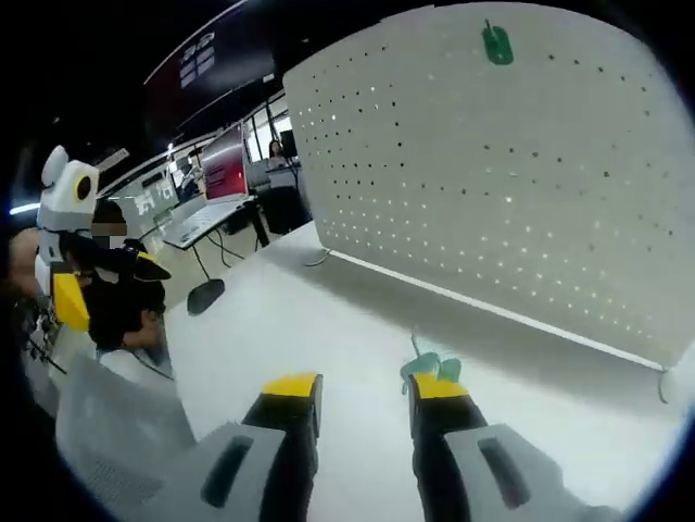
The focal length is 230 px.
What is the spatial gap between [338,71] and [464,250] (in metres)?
0.292

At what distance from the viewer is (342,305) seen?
0.338 meters

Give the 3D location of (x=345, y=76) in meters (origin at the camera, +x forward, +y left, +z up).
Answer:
(0.225, 0.021, 0.250)

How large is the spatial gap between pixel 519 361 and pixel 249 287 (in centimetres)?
46.4

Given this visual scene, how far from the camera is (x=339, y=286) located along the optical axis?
37.6cm

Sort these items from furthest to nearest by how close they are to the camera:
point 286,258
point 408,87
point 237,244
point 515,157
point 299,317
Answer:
point 237,244
point 286,258
point 299,317
point 408,87
point 515,157

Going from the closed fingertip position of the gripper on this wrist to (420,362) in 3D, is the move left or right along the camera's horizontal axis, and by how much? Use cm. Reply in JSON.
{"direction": "right", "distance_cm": 5.3}

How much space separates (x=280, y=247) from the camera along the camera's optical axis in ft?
1.793

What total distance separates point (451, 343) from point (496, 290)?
0.288 feet

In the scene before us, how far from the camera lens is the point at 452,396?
0.076 meters

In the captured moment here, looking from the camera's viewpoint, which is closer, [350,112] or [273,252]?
[350,112]

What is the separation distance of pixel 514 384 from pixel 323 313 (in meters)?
0.269

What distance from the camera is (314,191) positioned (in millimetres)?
399

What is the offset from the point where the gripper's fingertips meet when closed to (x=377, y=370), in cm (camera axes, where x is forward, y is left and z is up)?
(10.8, -0.6, -5.8)

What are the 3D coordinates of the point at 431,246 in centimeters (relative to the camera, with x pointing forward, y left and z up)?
(29.1, -9.2, 2.7)

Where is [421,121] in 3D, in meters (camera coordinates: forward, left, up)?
(0.207, -0.065, 0.158)

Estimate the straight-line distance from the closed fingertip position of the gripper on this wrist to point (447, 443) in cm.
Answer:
8.0

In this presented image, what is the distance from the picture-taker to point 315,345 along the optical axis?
0.279 meters

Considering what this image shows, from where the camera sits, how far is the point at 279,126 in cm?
468.9

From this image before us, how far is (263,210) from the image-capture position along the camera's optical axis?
111.62 inches

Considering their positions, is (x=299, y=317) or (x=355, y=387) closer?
(x=355, y=387)

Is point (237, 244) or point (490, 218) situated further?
point (237, 244)

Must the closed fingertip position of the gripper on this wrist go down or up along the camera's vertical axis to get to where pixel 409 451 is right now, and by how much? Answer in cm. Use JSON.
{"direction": "down", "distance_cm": 10.8}

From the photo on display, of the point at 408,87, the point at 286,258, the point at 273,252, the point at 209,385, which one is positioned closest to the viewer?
the point at 408,87

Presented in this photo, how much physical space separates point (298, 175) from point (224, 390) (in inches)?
100.60

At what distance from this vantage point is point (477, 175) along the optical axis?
0.662 feet
